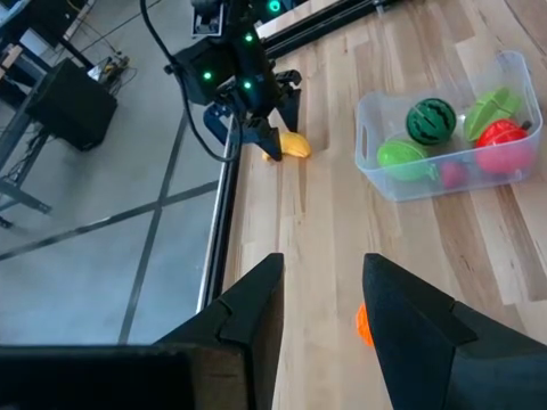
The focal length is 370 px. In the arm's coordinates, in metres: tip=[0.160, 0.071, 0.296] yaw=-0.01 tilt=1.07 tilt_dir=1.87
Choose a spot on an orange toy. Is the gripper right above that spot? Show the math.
Orange toy: pixel (358, 318)
Where the gripper would land: below the image
Error right in the image: about -0.100 m
Error up in the image: about 0.099 m
Image right, in the arm's axes = (cos(yaw), sin(yaw)) = (cos(-0.01), sin(-0.01)) = (1.000, -0.010)
Image up, in the arm's axes = (-sin(yaw), cos(yaw)) = (0.010, 1.000)
Move = error right * image right + error up * image up = -0.100 * (1.000, -0.010) + 0.099 * (0.010, 1.000) = (-0.099, 0.100) m
Target = tip + move = (0.160, 0.071) + (-0.099, 0.100) = (0.061, 0.171) m
Distance to move = sqrt((-0.099)^2 + 0.100^2) = 0.141 m
Lined up (within 0.02 m)? 0.141 >= 0.02, so no
